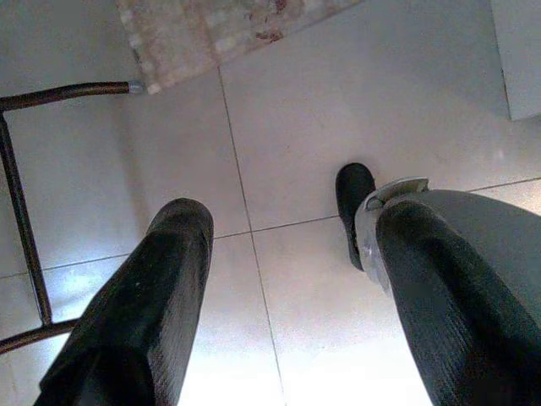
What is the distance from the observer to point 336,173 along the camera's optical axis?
24.55 inches

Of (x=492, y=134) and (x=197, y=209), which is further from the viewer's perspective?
(x=492, y=134)

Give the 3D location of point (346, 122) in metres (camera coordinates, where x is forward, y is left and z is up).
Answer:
(0.614, -0.125, 0.148)

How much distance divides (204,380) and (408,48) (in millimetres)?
728

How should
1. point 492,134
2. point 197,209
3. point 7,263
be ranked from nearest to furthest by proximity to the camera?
1. point 197,209
2. point 492,134
3. point 7,263

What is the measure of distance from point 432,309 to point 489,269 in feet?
0.045

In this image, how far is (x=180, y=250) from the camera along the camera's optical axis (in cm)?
7.2

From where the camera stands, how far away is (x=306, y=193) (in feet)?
2.075

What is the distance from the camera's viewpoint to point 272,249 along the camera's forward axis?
64.7cm

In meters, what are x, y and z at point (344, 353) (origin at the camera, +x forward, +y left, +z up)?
(0.650, -0.129, -0.280)

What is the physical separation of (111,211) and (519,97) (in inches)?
29.62

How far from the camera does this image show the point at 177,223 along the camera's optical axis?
0.275 ft

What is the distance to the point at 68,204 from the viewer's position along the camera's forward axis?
2.221 ft

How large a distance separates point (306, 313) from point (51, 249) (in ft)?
1.719

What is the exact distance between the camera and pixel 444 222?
8.6cm

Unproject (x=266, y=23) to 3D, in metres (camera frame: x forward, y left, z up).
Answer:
(0.617, 0.018, 0.330)

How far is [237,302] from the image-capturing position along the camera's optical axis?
2.172ft

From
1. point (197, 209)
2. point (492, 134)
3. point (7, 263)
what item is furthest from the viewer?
point (7, 263)

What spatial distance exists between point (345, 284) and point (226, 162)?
0.317 meters

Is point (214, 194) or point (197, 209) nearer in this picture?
point (197, 209)

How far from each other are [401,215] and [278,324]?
60.8 centimetres

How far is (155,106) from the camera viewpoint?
0.649m

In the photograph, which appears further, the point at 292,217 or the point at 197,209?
the point at 292,217
